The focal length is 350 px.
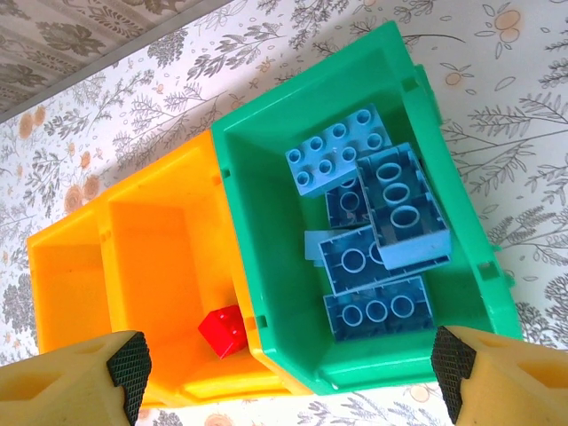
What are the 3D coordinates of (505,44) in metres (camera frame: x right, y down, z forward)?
(0.133, -0.102, 0.208)

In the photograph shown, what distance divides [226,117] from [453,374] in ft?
0.584

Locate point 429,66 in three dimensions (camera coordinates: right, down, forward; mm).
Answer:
(95, -98, 230)

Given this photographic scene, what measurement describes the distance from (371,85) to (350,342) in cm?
15.4

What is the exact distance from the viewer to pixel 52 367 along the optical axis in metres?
0.070

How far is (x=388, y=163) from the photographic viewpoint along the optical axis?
0.186m

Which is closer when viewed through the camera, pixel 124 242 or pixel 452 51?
pixel 452 51

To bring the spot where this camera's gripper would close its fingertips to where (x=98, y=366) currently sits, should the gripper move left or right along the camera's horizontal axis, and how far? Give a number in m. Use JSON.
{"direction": "left", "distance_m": 0.040}

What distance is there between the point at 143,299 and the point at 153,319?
0.057 feet

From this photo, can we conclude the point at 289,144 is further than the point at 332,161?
Yes

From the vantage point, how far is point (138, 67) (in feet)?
1.261

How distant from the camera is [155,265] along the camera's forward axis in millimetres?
283

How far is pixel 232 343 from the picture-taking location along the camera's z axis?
25.7 cm

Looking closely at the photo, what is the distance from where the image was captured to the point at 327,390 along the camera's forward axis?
21.0 centimetres

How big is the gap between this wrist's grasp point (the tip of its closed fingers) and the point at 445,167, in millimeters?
104

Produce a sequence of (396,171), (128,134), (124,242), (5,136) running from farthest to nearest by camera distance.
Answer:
(5,136), (128,134), (124,242), (396,171)

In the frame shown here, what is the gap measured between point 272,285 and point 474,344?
5.12 inches

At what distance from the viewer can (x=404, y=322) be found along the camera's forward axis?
20.5 cm

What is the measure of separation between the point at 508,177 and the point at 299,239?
0.133 meters

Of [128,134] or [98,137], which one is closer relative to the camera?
[128,134]

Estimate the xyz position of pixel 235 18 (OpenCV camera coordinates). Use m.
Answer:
(-0.047, -0.179, 0.317)

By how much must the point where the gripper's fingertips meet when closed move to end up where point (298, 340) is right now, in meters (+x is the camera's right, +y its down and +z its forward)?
(0.006, 0.038, 0.108)

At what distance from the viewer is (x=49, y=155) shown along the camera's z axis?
0.471 metres

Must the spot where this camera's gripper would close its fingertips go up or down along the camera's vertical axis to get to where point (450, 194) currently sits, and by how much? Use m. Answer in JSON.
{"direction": "up", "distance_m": 0.043}

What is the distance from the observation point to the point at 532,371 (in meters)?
0.069

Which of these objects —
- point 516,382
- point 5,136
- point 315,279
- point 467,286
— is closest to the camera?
point 516,382

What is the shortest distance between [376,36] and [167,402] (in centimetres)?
28.5
